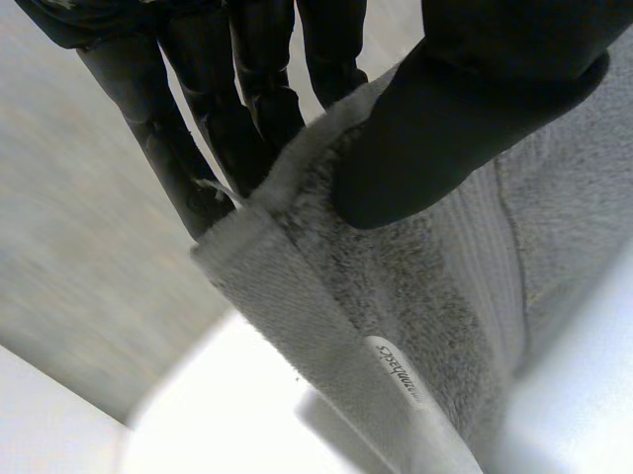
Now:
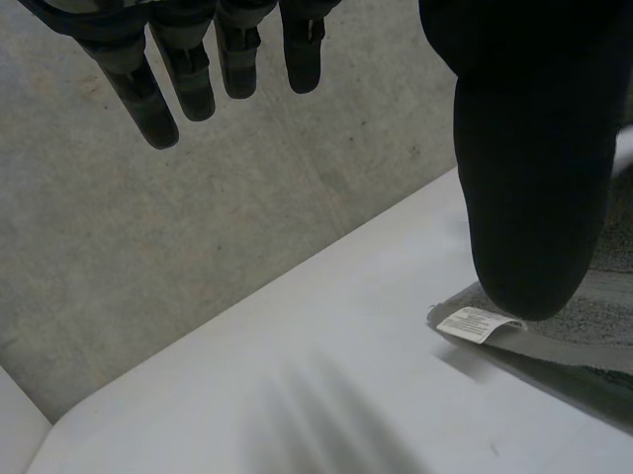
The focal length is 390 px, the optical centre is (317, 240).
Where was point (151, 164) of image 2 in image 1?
[148, 175]
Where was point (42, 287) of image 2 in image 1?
[80, 312]
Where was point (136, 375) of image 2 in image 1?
[187, 369]
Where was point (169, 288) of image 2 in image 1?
[195, 286]
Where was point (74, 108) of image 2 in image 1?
[62, 138]
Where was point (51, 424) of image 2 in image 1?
[123, 424]
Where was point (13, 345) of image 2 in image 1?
[70, 367]
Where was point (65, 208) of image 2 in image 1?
[81, 236]
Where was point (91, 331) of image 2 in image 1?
[135, 340]
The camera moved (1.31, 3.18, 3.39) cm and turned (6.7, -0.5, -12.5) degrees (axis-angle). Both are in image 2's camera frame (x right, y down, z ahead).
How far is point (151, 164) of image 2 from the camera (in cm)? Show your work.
In image 1: (148, 175)
Lens distortion: small
With the camera's turn undone = (148, 175) rotated by (-6.7, 0.5, 12.5) degrees = (168, 187)
Shift in y = 187 - 164 = 23 px
Pixels from centre = 187 - 240 = -53 px
Depth = (focal length * move down - pixels from centre * move ahead) / shift = (390 * 3.18 - (-53) * 3.39) / 23 = (1240.2 - (-179.67)) / 23 = 1419.87 / 23 = 61.7 cm
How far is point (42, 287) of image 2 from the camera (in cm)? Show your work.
In image 1: (80, 312)
Lens distortion: small
With the camera's turn undone = (80, 312) rotated by (-6.7, 0.5, 12.5) degrees = (65, 305)
Shift in x = 65 - 42 = 23 px
Pixels from centre = 65 - 317 = -252 px
Depth = (focal length * move right - pixels from centre * move ahead) / shift = (390 * 1.31 - (-252) * 3.39) / 23 = (510.9 - (-854.28)) / 23 = 1365.18 / 23 = 59.4 cm
